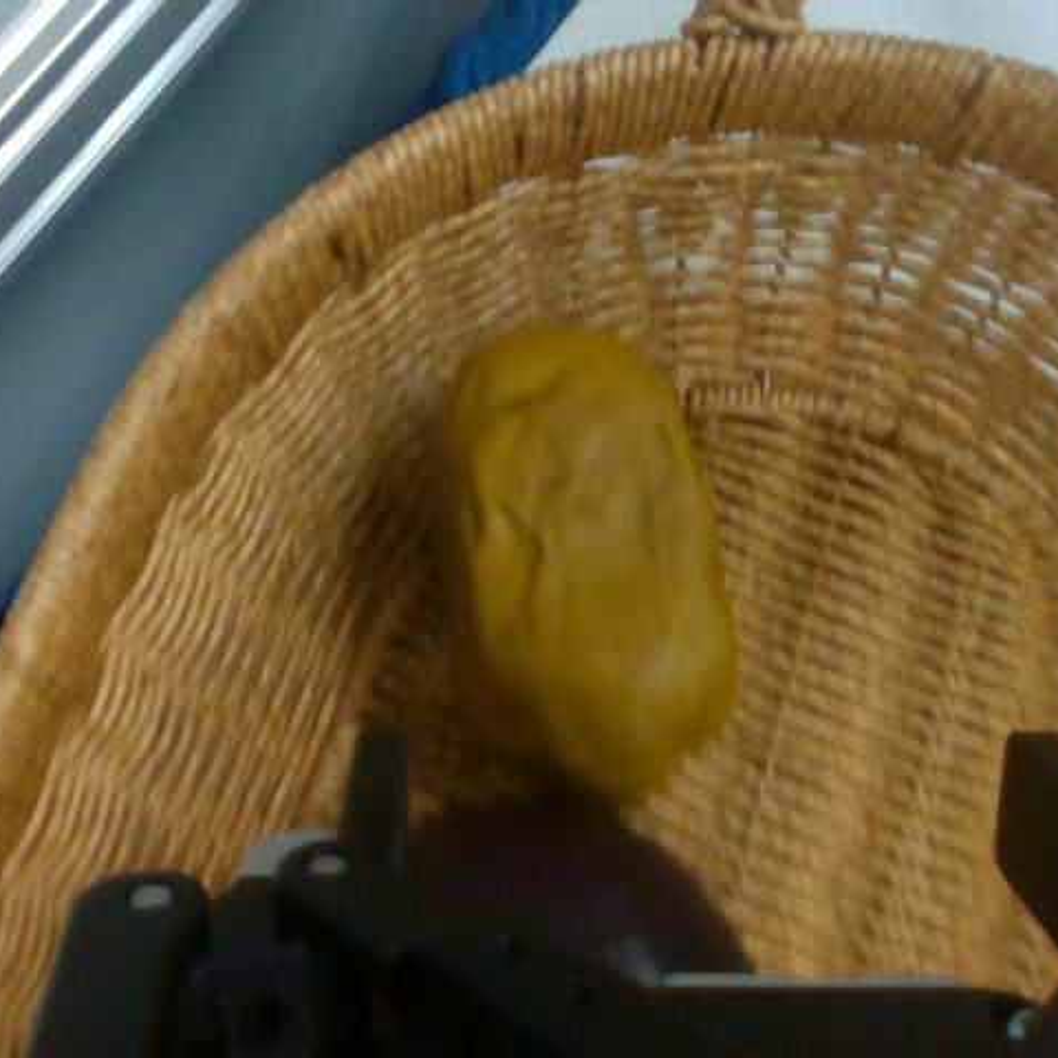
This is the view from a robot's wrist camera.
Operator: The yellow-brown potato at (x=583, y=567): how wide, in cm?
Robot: Around 5.0 centimetres, I'd say.
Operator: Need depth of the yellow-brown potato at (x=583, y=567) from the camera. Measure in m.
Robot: Depth: 0.236 metres.
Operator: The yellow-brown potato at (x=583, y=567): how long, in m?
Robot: close to 0.089 metres
